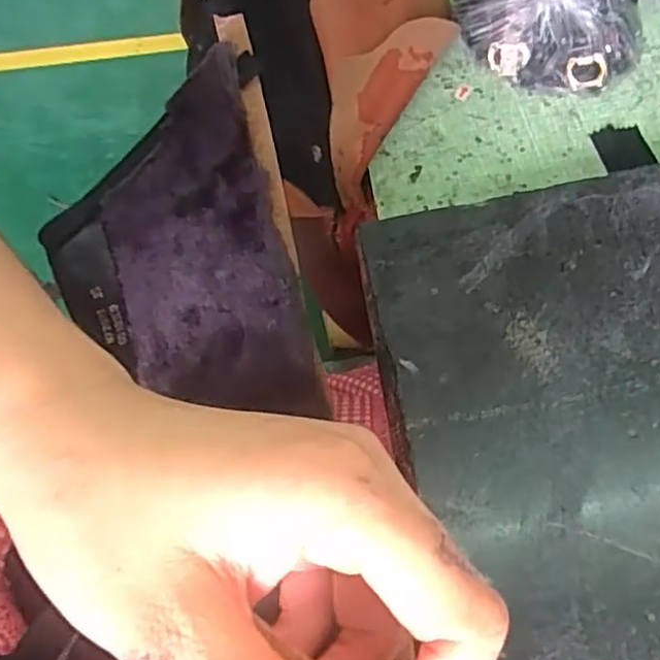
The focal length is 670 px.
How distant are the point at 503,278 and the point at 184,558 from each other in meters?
0.196

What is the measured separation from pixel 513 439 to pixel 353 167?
0.158m

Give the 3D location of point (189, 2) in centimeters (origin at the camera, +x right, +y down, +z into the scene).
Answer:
(-8.7, -21.1, 44.2)

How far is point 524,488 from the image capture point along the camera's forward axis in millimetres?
262

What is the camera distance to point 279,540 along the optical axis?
0.489ft

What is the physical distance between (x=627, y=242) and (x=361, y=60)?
174 millimetres

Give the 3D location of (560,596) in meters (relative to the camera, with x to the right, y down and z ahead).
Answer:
(0.087, 0.099, 0.245)

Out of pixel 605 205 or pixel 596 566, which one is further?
pixel 605 205

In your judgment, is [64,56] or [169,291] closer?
[169,291]

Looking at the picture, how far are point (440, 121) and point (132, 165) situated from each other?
16.7 cm

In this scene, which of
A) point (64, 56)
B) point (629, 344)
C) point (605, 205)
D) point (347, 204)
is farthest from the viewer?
point (64, 56)

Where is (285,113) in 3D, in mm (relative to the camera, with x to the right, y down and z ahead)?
(-23, -122, 382)

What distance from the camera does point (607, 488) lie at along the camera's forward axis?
10.06 inches

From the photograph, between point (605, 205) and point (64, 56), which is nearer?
point (605, 205)

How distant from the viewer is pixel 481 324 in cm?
29.0

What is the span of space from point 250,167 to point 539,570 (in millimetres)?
240

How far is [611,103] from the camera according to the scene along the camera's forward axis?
0.353 meters

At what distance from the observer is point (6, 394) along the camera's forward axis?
0.179 m

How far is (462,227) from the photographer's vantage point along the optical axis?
30.9cm

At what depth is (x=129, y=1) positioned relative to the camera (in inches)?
60.42

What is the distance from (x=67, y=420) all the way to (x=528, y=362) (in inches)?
7.17

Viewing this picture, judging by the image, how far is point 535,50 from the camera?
356mm

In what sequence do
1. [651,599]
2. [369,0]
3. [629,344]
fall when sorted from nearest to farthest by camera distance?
[651,599], [629,344], [369,0]
